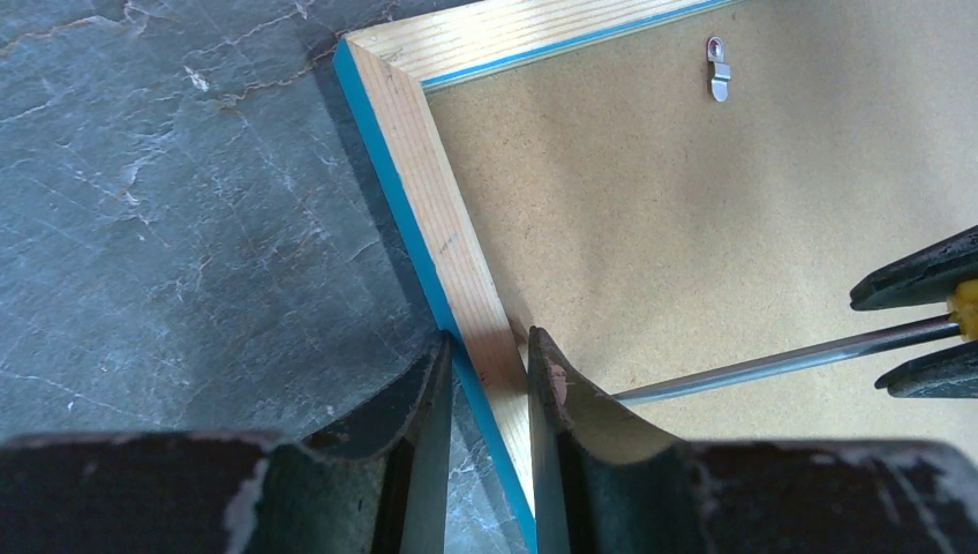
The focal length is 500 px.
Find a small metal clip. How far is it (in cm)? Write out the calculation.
Pixel: (714, 45)
Edge pixels: (715, 36), (723, 100)
Size in the image = √((723 − 715)² + (100 − 36)²) = 64 px
True size ≈ 2.3 cm
Distance = focal length × true size / size in the image = 500 × 2.3 / 64 = 18.0 cm
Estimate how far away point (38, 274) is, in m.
0.11
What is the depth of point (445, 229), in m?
0.13
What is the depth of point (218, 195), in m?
0.13
